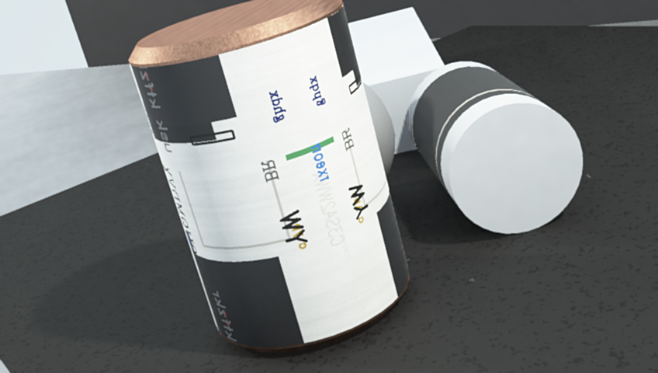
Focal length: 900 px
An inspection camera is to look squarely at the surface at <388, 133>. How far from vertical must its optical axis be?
89 degrees.
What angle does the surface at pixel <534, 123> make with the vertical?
0 degrees.
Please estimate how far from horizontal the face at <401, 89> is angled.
90 degrees.
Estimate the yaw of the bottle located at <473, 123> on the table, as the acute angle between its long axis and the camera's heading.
1 degree.
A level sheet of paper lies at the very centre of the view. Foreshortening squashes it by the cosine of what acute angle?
71 degrees.
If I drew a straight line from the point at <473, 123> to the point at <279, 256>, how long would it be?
0.09 m.
